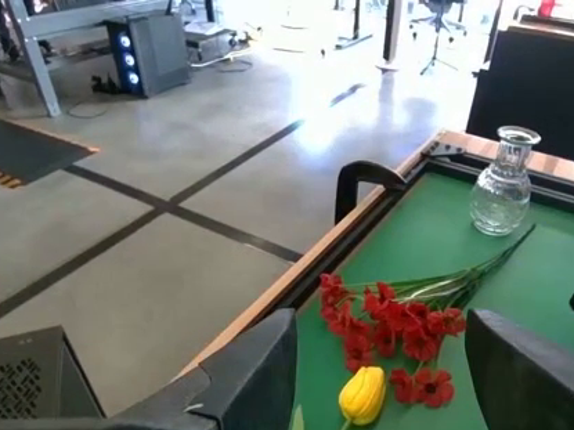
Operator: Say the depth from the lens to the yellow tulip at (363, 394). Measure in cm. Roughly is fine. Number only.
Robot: 37
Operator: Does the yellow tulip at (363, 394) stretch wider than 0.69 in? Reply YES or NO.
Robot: YES
